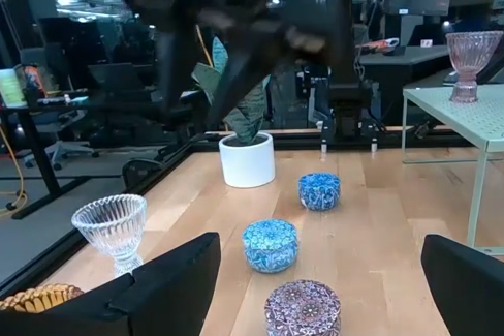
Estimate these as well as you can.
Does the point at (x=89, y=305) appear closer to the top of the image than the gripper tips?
no
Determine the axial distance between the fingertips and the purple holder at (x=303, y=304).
13 cm
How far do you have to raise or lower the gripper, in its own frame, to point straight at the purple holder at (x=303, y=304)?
down: 13 cm
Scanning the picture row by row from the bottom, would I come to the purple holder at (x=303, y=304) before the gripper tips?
yes
